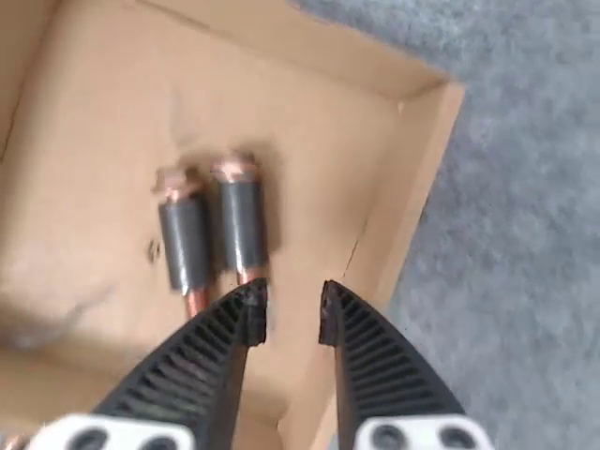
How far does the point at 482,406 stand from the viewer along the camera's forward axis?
18.2 centimetres

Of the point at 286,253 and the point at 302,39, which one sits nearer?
the point at 302,39

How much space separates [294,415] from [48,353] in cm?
10.3

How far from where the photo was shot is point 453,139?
0.17 metres

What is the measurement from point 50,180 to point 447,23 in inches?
6.63

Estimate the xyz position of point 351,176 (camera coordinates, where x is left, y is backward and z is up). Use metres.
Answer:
(-0.017, -0.169, 0.020)

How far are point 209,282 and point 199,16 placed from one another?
10.1cm

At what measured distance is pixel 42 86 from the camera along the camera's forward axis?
0.16m

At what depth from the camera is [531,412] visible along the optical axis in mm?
183

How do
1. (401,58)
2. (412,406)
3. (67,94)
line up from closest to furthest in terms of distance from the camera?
(412,406) < (401,58) < (67,94)

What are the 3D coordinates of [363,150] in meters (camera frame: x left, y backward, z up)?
(-0.021, -0.169, 0.030)

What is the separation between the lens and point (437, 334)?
7.04 inches

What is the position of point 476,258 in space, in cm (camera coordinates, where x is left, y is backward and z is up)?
(-7.0, -17.8, -1.4)

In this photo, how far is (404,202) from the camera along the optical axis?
0.14m

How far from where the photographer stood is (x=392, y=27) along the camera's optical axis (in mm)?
171

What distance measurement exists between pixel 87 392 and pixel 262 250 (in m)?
0.09

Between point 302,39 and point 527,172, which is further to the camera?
point 527,172

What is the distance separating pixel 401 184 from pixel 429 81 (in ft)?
0.12

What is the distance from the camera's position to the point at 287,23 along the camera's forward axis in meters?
0.14

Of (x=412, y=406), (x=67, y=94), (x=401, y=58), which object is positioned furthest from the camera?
(x=67, y=94)

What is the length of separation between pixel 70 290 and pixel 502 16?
206mm

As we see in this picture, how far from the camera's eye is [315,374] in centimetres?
17.0
